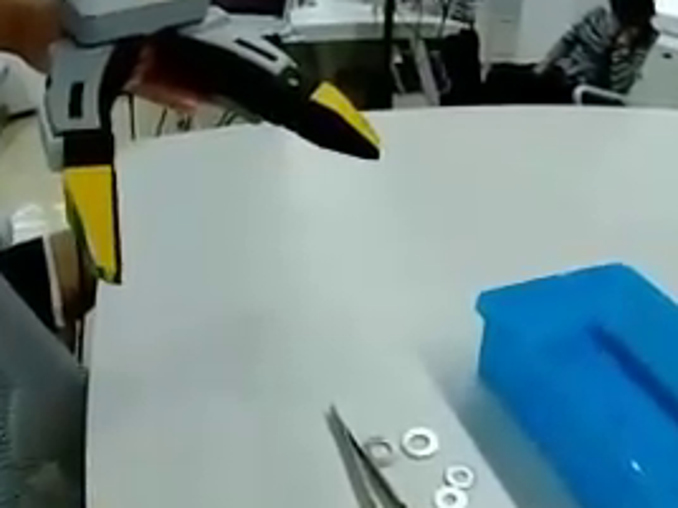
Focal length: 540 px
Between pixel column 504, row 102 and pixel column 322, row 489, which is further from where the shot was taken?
Pixel column 504, row 102, it's more distant.
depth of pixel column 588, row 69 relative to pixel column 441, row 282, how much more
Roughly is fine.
Roughly 65 inches farther from the camera.
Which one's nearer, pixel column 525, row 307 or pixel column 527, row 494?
Pixel column 527, row 494, by the look of it.
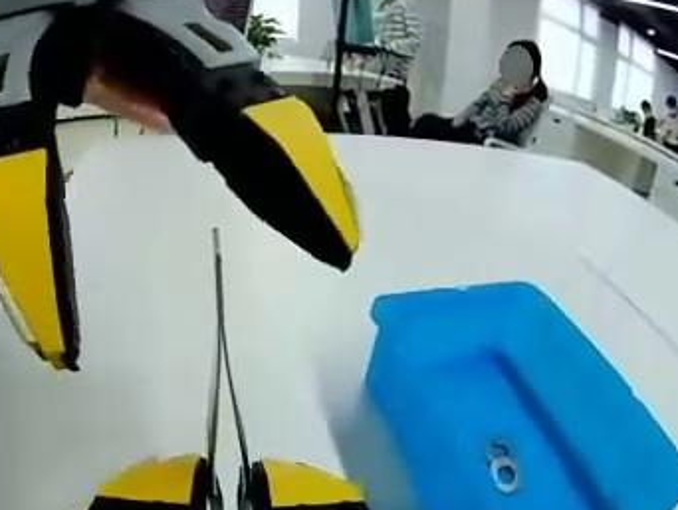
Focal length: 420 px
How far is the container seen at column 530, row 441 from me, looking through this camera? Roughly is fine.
Its depth is about 8 inches.
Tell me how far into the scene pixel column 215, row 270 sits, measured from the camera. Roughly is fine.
The camera is 11 inches from pixel column 215, row 270.
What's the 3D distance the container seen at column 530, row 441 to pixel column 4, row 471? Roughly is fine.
Straight line: 11 inches.
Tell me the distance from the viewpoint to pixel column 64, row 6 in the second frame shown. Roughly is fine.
I'd say 4 inches.
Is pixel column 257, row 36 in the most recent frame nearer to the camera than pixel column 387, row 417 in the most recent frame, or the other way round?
Pixel column 387, row 417 in the most recent frame is nearer.
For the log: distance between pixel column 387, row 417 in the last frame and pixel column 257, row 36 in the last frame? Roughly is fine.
roughly 128 inches
